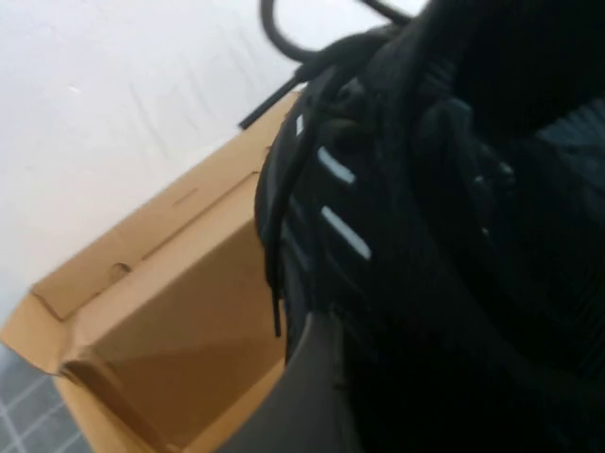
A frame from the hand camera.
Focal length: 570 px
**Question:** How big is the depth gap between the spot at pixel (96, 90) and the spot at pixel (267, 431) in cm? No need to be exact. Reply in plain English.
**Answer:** The range offset of the spot at pixel (96, 90) beyond the spot at pixel (267, 431) is 42 cm.

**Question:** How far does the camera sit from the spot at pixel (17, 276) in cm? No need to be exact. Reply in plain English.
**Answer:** The range from the camera to the spot at pixel (17, 276) is 50 cm.

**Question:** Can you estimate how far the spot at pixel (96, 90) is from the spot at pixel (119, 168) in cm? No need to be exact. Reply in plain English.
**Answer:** The 3D distance between the spot at pixel (119, 168) and the spot at pixel (96, 90) comes to 7 cm.

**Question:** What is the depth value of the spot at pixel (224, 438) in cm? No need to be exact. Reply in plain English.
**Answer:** Measured from the camera, the spot at pixel (224, 438) is 39 cm away.

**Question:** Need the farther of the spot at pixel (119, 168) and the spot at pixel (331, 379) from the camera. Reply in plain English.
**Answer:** For the spot at pixel (119, 168) versus the spot at pixel (331, 379), the deeper object is the spot at pixel (119, 168).

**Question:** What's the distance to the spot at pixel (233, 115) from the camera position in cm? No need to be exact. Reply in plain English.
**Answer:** The camera sees the spot at pixel (233, 115) at a depth of 57 cm.

